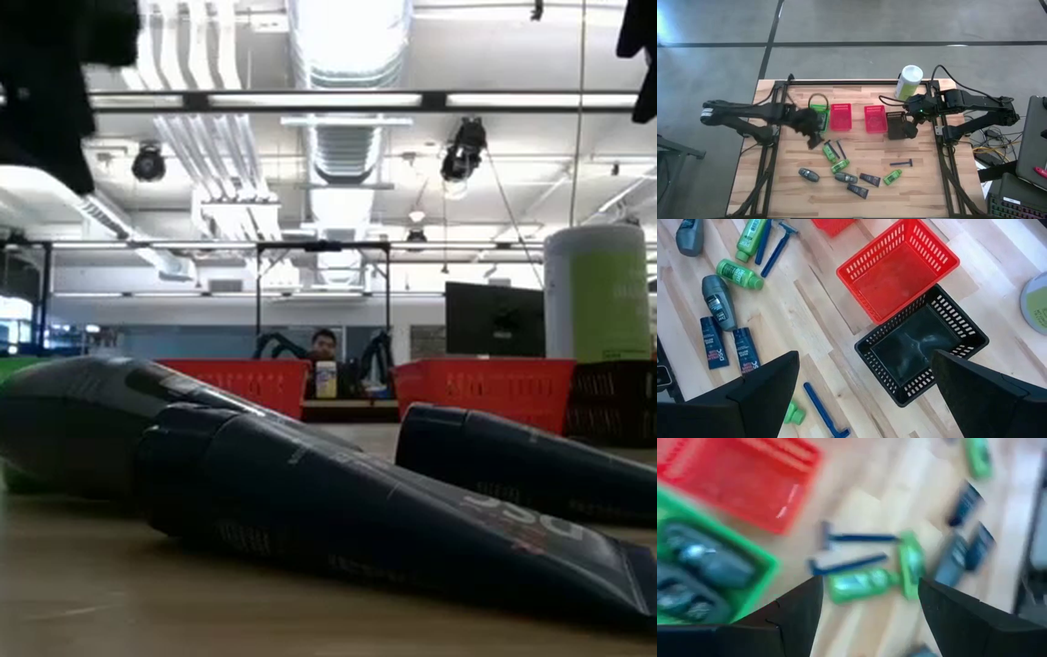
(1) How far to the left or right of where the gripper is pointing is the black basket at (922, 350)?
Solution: Right by 0.106 m
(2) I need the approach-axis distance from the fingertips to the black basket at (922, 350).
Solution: 0.198 m
